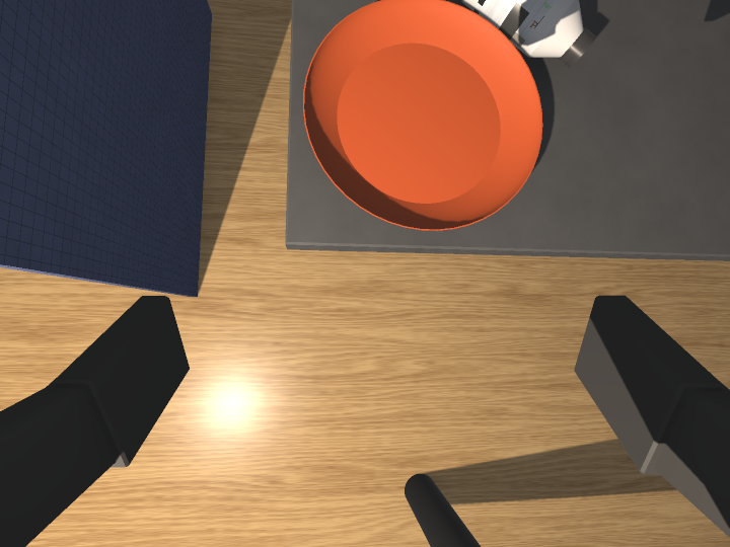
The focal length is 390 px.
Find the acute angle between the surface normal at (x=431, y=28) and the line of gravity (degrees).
About 30°.
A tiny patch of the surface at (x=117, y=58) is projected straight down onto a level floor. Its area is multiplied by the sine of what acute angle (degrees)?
About 0°.
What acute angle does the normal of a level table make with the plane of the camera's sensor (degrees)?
About 80°.
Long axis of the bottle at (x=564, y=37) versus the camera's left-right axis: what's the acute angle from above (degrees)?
About 38°.
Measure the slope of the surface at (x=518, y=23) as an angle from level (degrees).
About 75°.
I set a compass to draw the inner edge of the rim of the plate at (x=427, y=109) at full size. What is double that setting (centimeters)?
About 20.8 centimetres.
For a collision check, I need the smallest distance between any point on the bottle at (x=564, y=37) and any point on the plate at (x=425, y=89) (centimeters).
About 0.8 centimetres.
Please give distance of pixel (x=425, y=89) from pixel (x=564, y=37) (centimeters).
About 12.6 centimetres.
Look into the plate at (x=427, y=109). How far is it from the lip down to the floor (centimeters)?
About 2.1 centimetres.
